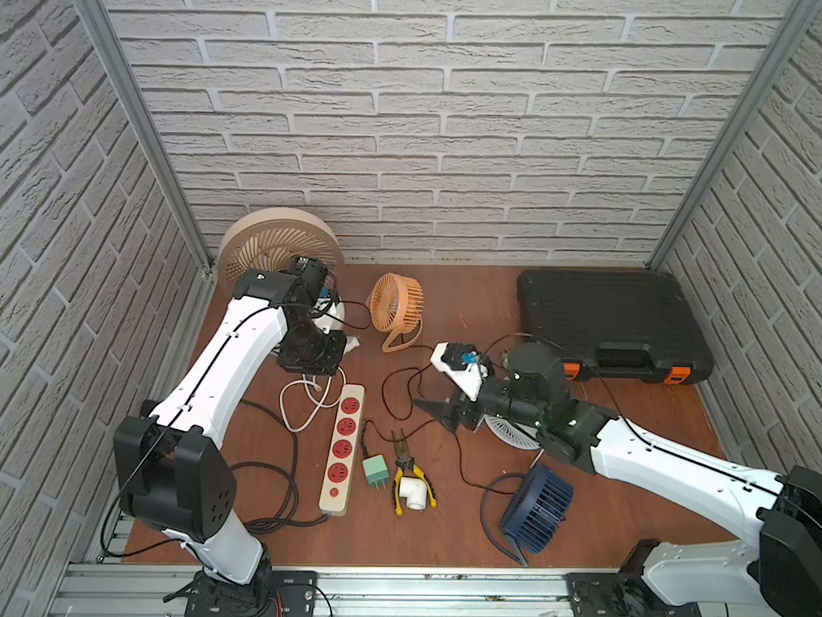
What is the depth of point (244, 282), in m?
0.584
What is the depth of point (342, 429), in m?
0.909
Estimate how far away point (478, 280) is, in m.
1.196
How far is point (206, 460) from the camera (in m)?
0.435
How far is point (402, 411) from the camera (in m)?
0.967
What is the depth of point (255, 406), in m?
0.958
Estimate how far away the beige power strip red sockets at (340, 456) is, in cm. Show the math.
Endpoints: (331, 516), (350, 396)
True span ~ 22.4 cm
Span in the image = sqrt((350 - 331)**2 + (516 - 396)**2) = 121 px
Focal length ~ 470 px
Distance = focal length * true span / span in the image = 470 * 22.4 / 121 = 87.0 cm
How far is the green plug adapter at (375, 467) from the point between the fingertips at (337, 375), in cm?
19.5
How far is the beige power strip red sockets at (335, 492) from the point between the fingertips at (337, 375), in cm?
20.9
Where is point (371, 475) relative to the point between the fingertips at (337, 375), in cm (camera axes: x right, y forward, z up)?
5.5, 4.7, -19.1
